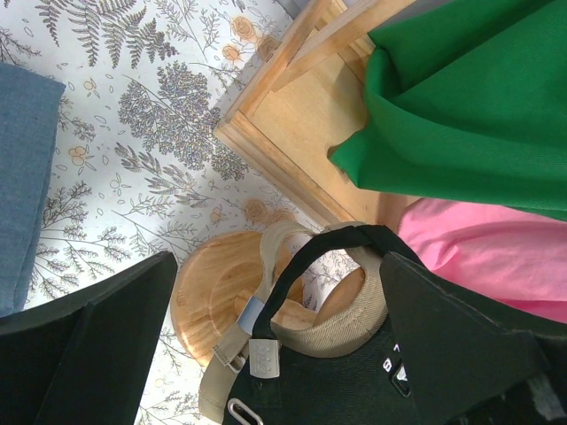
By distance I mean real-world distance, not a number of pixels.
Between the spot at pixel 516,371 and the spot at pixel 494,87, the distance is 0.319 m.
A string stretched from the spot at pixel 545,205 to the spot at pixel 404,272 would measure 0.246 m.
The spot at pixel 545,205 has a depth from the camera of 0.289 m.
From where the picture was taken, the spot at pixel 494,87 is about 0.307 m away.
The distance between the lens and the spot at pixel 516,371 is 0.064 m.
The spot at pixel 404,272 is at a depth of 0.122 m.
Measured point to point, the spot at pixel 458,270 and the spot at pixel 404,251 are 0.270 m apart.
